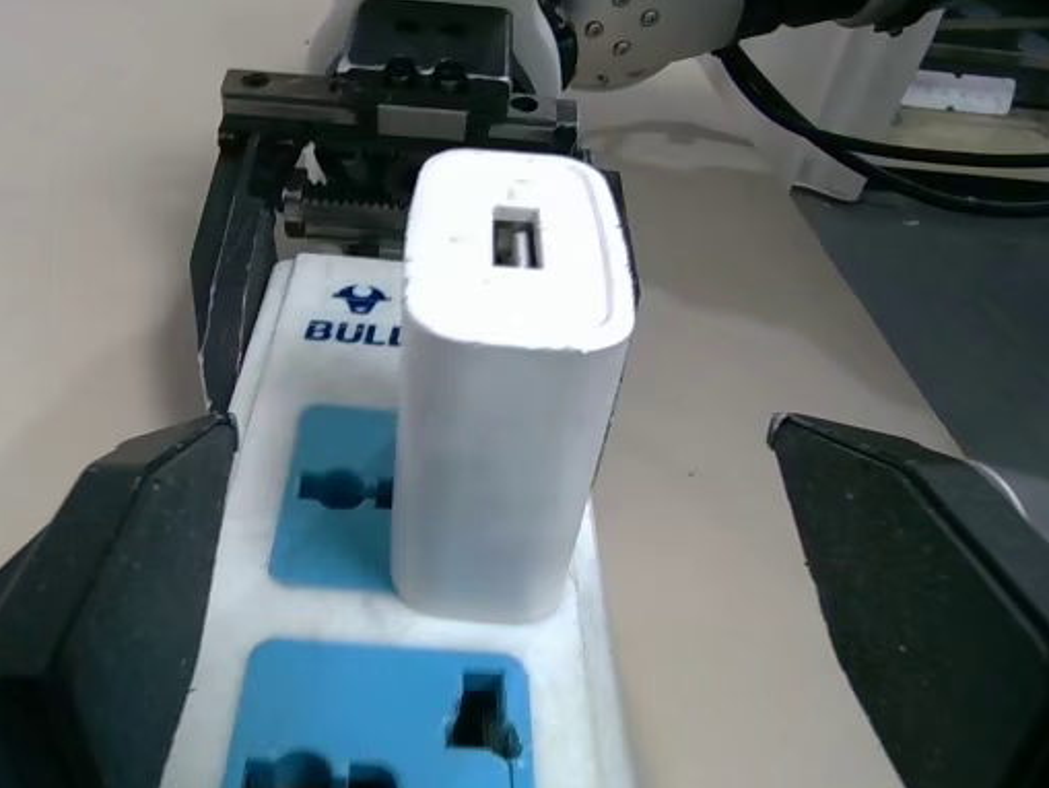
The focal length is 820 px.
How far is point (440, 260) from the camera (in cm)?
9.4
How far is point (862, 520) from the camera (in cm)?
8.4
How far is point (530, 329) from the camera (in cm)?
8.7
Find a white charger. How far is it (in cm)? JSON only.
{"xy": [508, 411], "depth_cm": 9.1}
